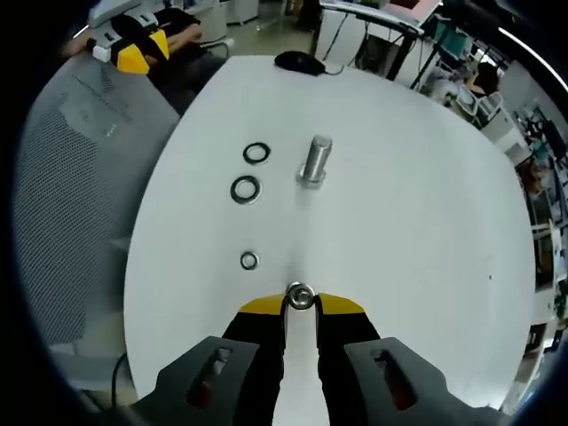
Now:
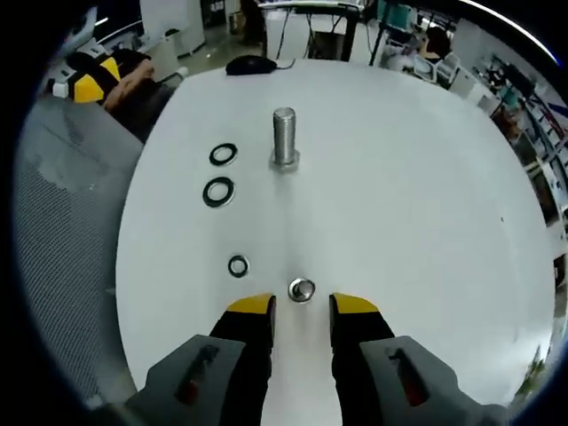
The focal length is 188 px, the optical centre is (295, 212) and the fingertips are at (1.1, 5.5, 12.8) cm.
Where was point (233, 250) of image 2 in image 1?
[247, 245]
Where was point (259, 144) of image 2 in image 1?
[292, 150]
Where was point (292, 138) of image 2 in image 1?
[323, 162]
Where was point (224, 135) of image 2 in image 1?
[260, 133]
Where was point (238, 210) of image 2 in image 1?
[260, 210]
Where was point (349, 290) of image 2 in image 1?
[335, 292]
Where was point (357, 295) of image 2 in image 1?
[343, 296]
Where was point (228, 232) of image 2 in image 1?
[246, 229]
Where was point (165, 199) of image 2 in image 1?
[193, 183]
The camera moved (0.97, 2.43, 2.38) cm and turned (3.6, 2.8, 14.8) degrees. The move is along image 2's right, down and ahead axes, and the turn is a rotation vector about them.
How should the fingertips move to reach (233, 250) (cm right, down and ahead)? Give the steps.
Match in image 1: (247, 245)
Lens distortion: small
Without the rotation = (247, 245) rotated by (-3.6, -2.8, -14.8) degrees = (248, 270)
Parallax in y = 270 - 250 = 20 px
Pixels from centre = 270 - 212 = 58 px
Depth = (focal length × move down - pixels from centre × move ahead) / parallax = (188 × 2.43 - 58 × 2.38) / 20 = (456.84 - 138.04) / 20 = 318.8 / 20 = 15.9 cm
Right of the camera ≈ -5.5 cm
Down from the camera ≈ 3.4 cm
Offset = (right, down, depth) - fingertips = (-5.5, 3.4, 15.9) - (1.1, 5.5, 12.8) = (-6.6, -2.1, 3.1) cm
If I closed now, would that point be between the fingertips? no
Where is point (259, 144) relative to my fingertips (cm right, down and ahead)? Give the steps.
Match in image 1: (292, 150)
Lens distortion: too large to triangulate
Estimated depth ≈ 21.2 cm
Right of the camera ≈ -4.3 cm
Down from the camera ≈ -8.2 cm
Offset = (right, down, depth) - fingertips = (-4.3, -8.2, 21.2) - (1.1, 5.5, 12.8) = (-5.4, -13.7, 8.4) cm
If I closed now, would that point be between the fingertips? no
